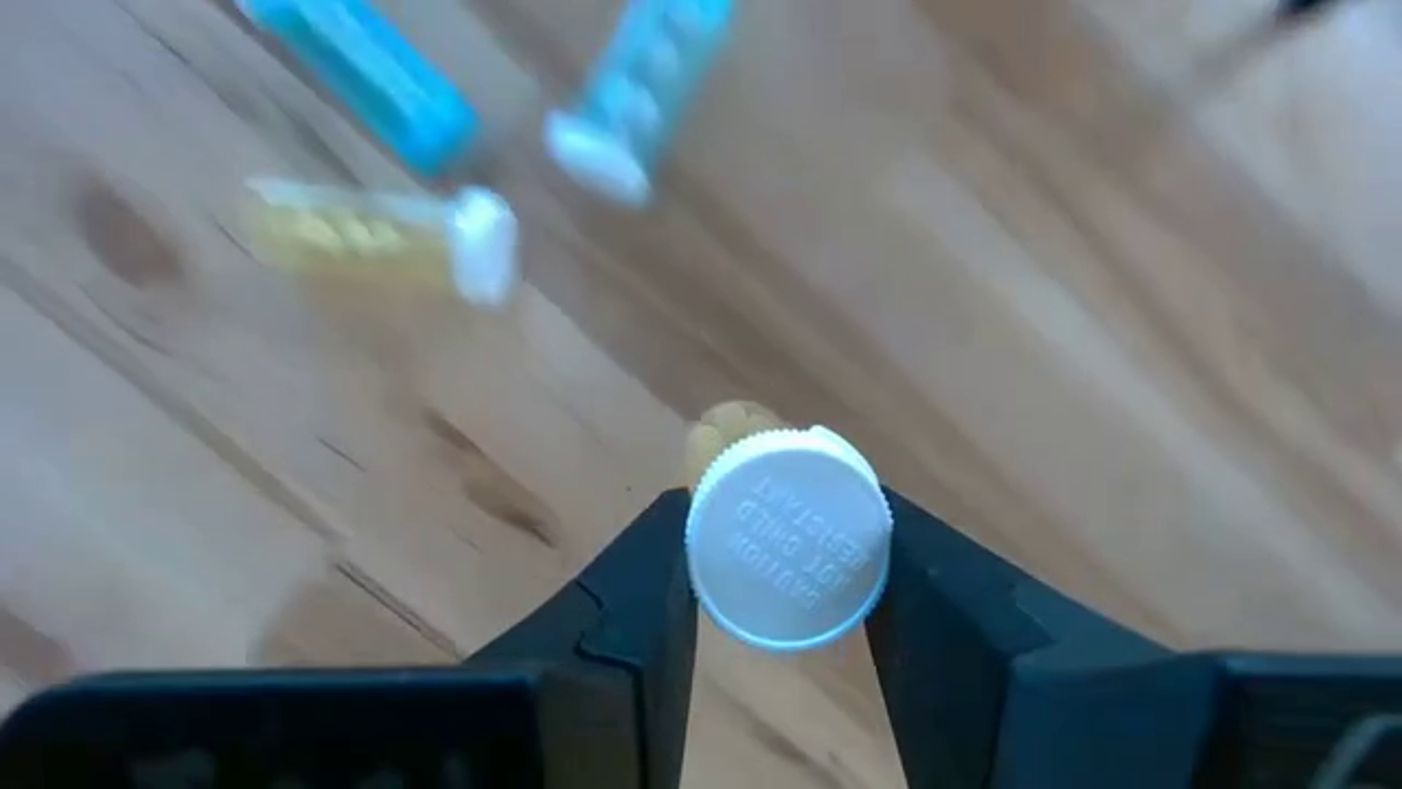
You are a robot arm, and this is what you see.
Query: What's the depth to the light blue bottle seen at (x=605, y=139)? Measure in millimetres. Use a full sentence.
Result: Measured from the camera, the light blue bottle seen at (x=605, y=139) is 189 millimetres away.
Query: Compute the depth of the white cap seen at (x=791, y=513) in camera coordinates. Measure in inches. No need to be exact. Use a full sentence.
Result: Relative to the camera, the white cap seen at (x=791, y=513) sits at a depth of 3 inches.
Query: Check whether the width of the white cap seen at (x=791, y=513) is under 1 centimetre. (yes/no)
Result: No
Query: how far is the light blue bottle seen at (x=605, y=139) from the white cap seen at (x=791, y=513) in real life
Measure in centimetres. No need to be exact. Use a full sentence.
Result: The distance separating the white cap seen at (x=791, y=513) and the light blue bottle seen at (x=605, y=139) is roughly 14 centimetres.
